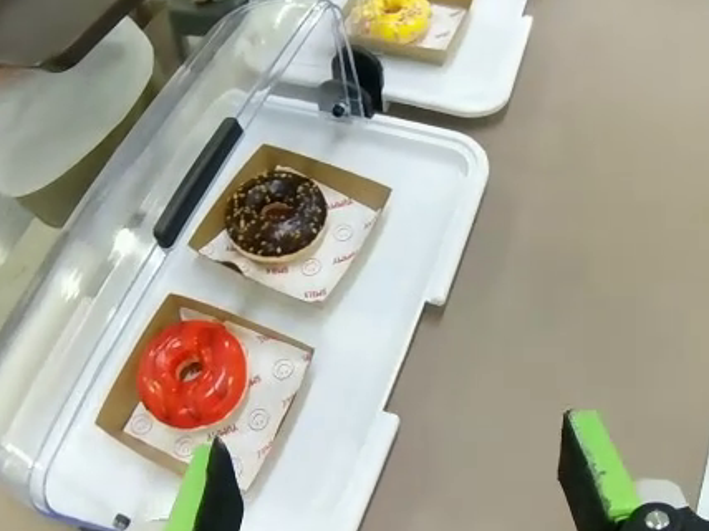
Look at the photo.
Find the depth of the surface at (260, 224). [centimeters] 51.9 cm or so.
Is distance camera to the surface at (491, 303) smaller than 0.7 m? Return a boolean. True
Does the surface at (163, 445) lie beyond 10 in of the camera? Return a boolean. True
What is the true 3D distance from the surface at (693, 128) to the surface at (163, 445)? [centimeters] About 62.1 cm, straight-line.
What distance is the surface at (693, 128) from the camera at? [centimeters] It's about 58.0 cm away.
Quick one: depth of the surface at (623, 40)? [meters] Its depth is about 0.654 m.
